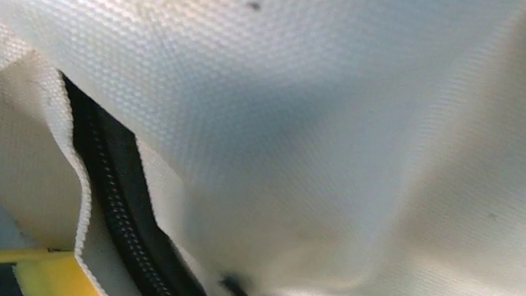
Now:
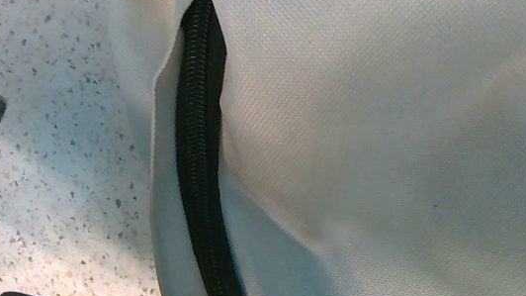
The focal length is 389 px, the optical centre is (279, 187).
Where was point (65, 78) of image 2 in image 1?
out of view
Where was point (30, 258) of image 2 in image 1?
out of view
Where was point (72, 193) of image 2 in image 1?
out of view
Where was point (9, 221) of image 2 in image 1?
out of view
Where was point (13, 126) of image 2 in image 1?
out of view
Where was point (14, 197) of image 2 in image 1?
out of view
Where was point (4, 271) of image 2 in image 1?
out of view
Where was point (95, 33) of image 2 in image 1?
out of view
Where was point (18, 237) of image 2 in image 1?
out of view
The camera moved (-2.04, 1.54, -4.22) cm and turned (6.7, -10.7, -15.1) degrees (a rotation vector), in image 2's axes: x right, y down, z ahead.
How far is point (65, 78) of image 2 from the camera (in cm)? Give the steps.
Match in image 1: out of view, so can't triangulate
Depth ~ 18.9 cm
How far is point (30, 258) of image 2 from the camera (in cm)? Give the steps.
Match in image 1: out of view, so can't triangulate
Depth ~ 20.9 cm
